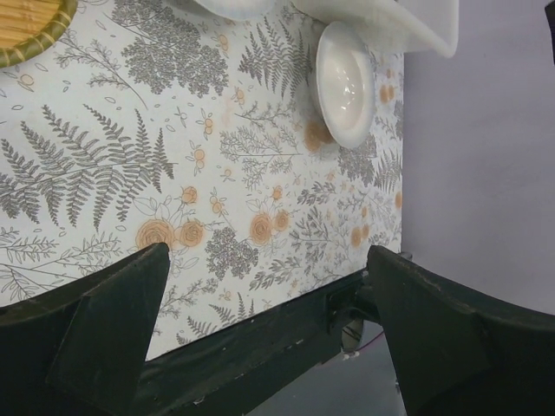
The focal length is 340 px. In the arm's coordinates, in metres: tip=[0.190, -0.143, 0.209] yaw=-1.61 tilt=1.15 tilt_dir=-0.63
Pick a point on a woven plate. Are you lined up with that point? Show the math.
Woven plate: pixel (31, 23)
Going straight down, the gripper lands at: (82, 229)
Error right in the image ≈ -0.040 m
Error up in the image ≈ 0.141 m
Image right, in the arm's axes = (cos(yaw), sin(yaw)) = (cos(-1.61), sin(-1.61)) = (-0.039, -0.999)
Image up, in the arm's axes = (-sin(yaw), cos(yaw)) = (0.999, -0.039)
Move = error right · image right + error up · image up = -0.040 · (-0.039, -0.999) + 0.141 · (0.999, -0.039) = (0.142, 0.034) m
Target = tip + move = (0.190, -0.143) + (0.142, 0.034) = (0.332, -0.109) m
Distance to move = √(0.142² + 0.034²) = 0.146 m
Lined up (within 0.02 m)? 0.146 ≥ 0.02, so no
